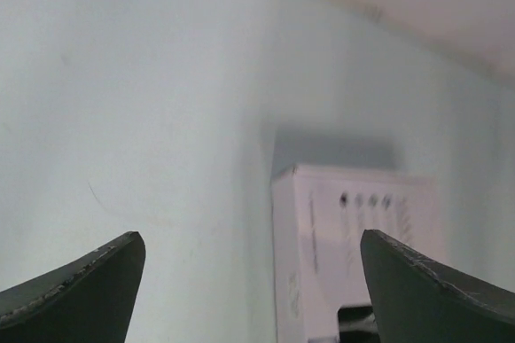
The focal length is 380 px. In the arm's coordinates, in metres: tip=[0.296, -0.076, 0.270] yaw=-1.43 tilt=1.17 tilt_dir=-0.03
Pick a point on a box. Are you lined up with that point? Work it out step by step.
Box: pixel (334, 202)
Going straight down, the gripper lands at: (156, 278)
Error right in the image ≈ 0.178 m
Error up in the image ≈ 0.082 m
Image right, in the arm's axes = (cos(yaw), sin(yaw)) = (cos(-1.43), sin(-1.43)) = (0.140, -0.990)
Image up, in the arm's axes = (-sin(yaw), cos(yaw)) = (0.990, 0.140)
Move = error right * image right + error up * image up = 0.178 * (0.140, -0.990) + 0.082 * (0.990, 0.140) = (0.106, -0.165) m
Target = tip + move = (0.296, -0.076) + (0.106, -0.165) = (0.402, -0.241) m
Distance to move = sqrt(0.106^2 + (-0.165)^2) = 0.196 m
Lined up (within 0.02 m)? 0.196 >= 0.02, so no
